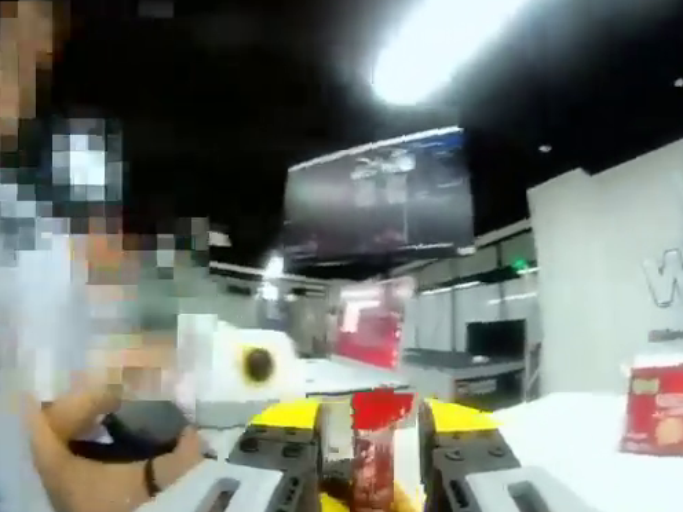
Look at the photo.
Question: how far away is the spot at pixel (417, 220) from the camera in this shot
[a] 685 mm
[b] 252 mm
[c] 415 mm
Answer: a

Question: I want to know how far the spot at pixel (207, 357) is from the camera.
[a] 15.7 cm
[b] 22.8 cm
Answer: a

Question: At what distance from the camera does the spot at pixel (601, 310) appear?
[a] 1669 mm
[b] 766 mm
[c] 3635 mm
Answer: a

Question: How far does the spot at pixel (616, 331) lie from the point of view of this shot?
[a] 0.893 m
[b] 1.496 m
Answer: b

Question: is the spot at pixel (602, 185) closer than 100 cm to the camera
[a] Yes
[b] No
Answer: b

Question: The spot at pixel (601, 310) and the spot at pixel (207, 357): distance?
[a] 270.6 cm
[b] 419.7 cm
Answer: a

